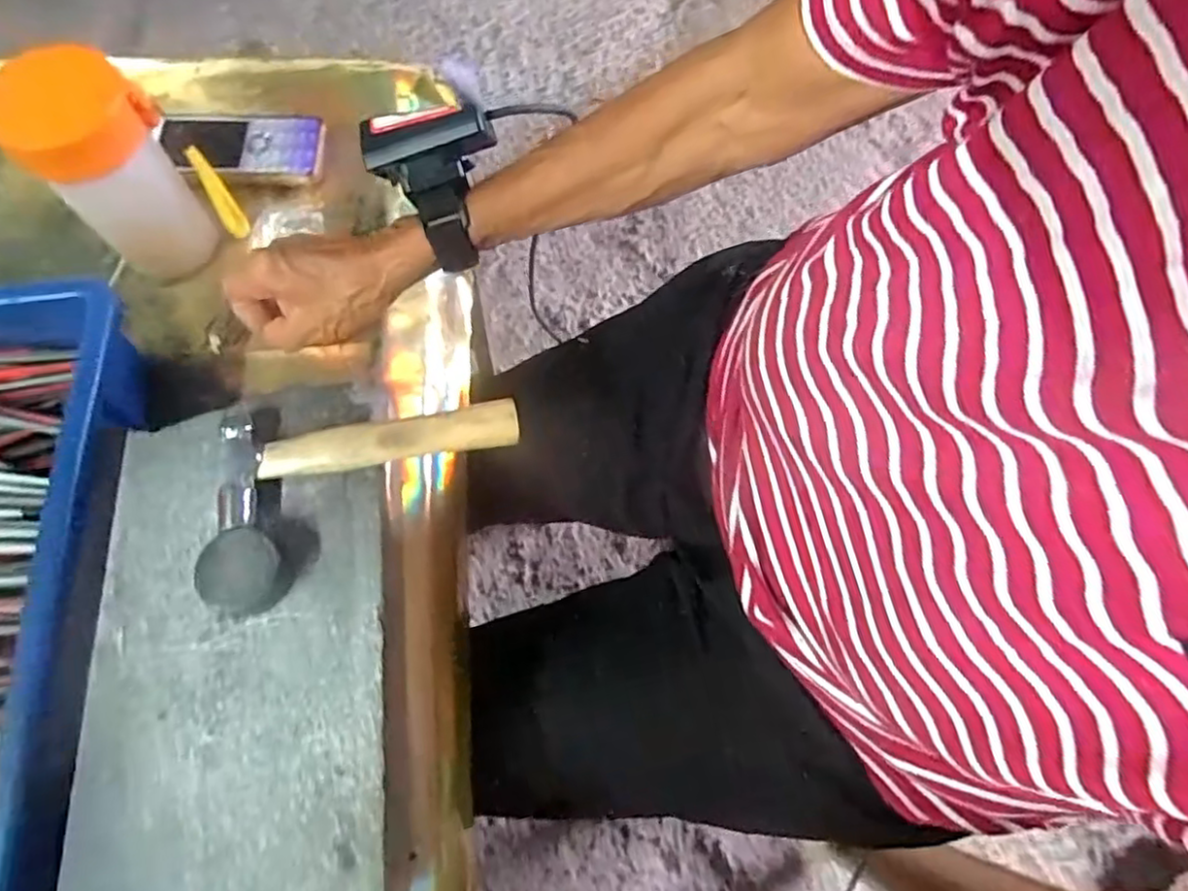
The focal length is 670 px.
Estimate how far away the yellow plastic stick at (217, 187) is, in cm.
42.8
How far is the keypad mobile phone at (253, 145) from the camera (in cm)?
48.4
